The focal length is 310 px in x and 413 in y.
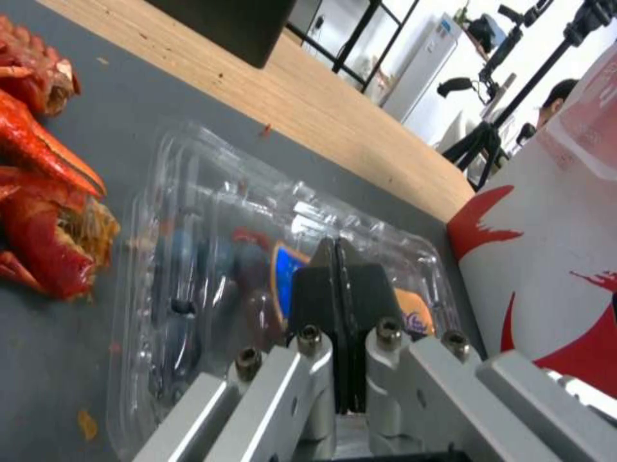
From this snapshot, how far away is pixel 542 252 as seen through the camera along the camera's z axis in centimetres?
30.2

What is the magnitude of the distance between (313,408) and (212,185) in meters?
0.138

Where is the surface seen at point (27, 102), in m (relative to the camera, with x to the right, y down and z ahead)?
(-0.119, -0.042, 0.132)

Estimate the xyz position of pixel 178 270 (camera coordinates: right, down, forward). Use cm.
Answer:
(-6.3, 1.3, 15.4)

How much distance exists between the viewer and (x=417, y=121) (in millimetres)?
2823

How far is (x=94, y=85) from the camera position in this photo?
7.42 inches

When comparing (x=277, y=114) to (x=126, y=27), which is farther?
(x=277, y=114)

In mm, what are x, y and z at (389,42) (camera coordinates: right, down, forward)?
(697, -1206, 2601)

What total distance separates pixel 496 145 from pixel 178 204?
1350 millimetres

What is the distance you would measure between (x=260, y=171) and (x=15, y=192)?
0.526ft

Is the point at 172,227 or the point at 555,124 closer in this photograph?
the point at 172,227

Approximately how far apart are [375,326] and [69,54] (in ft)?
0.707

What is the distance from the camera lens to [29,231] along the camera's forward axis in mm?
109

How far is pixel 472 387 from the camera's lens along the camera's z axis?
0.072 meters

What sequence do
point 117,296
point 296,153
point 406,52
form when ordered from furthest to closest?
1. point 406,52
2. point 296,153
3. point 117,296

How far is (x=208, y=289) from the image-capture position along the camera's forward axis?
0.156 m

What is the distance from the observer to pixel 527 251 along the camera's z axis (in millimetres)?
314

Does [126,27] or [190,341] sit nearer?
[190,341]

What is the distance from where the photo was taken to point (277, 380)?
8.1 cm

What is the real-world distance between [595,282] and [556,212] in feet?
0.206

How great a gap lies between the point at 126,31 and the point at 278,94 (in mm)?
154

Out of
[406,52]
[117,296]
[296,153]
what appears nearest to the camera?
[117,296]

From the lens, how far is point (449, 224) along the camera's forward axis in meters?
0.452
